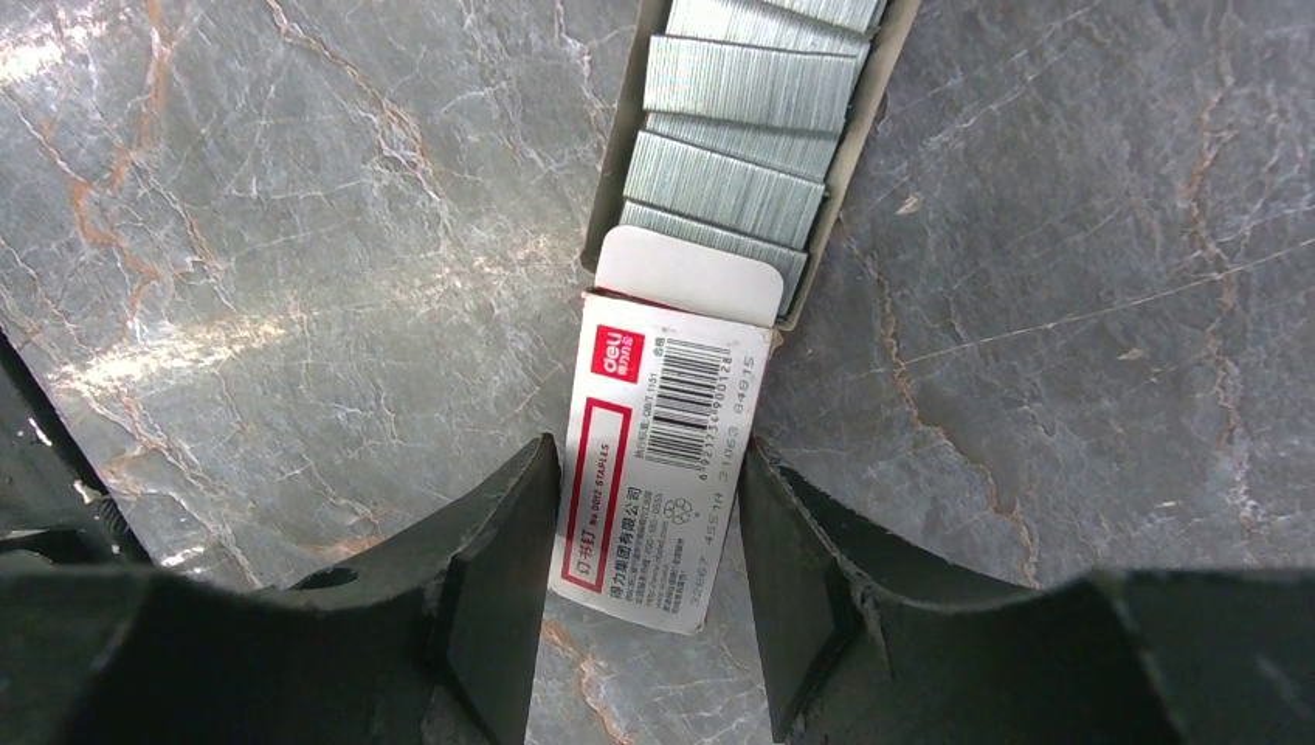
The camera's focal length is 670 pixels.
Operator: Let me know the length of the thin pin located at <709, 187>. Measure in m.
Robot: 0.03
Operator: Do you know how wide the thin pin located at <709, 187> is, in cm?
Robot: 1
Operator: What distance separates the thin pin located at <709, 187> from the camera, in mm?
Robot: 121
